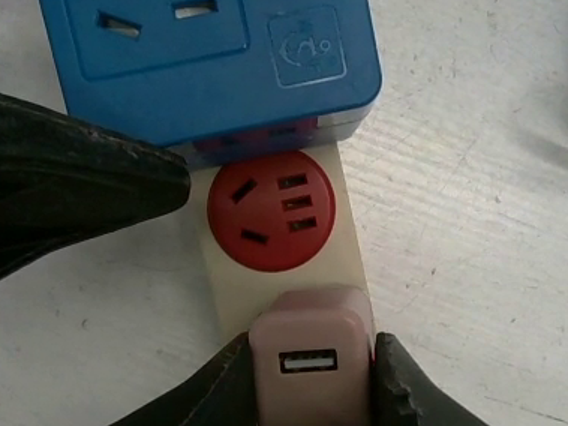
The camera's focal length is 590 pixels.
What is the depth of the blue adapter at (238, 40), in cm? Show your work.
Real span: about 5.8 cm
Opposite edges: (50, 40), (373, 40)
Apparent span = 373 - 50 = 323 px
Depth = focal length * real span / apparent span = 590 * 5.8 / 323 = 10.6 cm
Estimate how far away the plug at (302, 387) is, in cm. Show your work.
Real span: about 2.4 cm
Opposite edges: (256, 389), (368, 386)
Apparent span = sqrt((368 - 256)^2 + (389 - 386)^2) = 112 px
Depth = focal length * real span / apparent span = 590 * 2.4 / 112 = 12.6 cm
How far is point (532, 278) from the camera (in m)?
0.21
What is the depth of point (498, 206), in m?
0.21
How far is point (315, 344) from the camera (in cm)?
12.5
